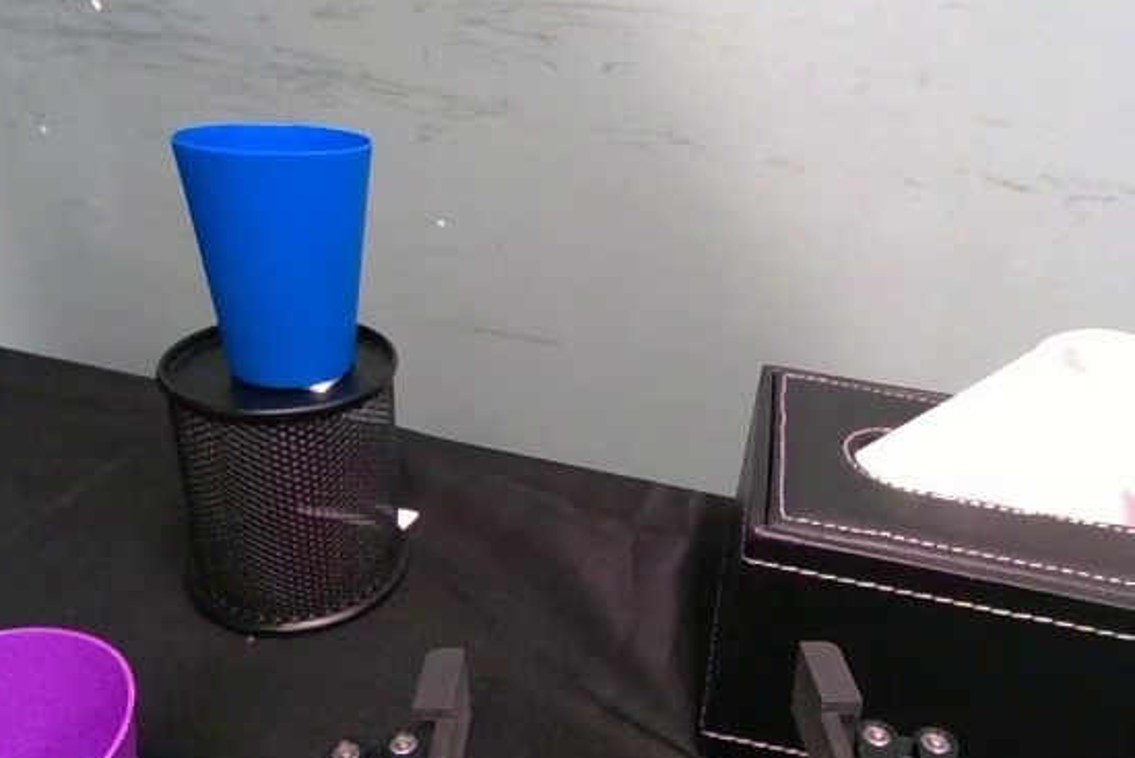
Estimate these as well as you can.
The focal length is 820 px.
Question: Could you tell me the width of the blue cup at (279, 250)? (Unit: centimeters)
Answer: Something like 5.1cm.

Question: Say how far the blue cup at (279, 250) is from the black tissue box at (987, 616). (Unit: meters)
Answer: Around 0.235m.

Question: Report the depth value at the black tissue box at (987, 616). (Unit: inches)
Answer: That's 8.7in.

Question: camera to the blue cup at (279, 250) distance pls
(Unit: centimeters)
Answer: Roughly 25.6cm from the viewpoint.

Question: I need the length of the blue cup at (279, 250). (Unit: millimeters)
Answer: That's around 96mm.

